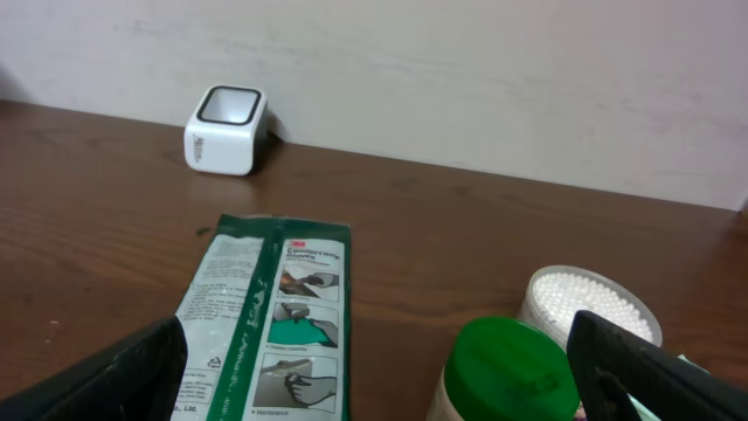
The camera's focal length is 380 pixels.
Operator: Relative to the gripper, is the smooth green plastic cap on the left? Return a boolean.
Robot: false
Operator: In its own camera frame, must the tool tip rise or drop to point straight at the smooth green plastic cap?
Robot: down
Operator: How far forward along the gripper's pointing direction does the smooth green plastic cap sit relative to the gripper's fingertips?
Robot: 6.9cm
